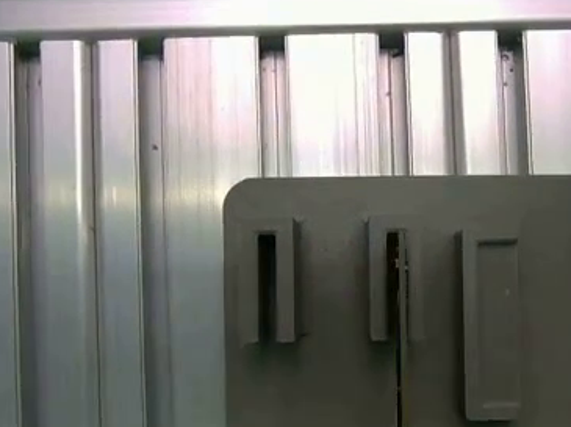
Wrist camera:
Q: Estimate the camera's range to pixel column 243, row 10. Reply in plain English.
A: Its depth is about 21.3 centimetres.
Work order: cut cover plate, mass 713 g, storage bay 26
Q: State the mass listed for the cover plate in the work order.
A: The cover plate's listed mass is 713 g.
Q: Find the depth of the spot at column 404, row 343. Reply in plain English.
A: Estimated at 16.6 centimetres.
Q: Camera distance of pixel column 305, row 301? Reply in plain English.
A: About 19.4 centimetres from the camera.
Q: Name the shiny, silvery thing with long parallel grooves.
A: A ribbed metal surface
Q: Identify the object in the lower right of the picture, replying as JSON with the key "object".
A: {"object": "grey panel with slots"}
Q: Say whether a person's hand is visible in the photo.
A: No, there is no hand in view.
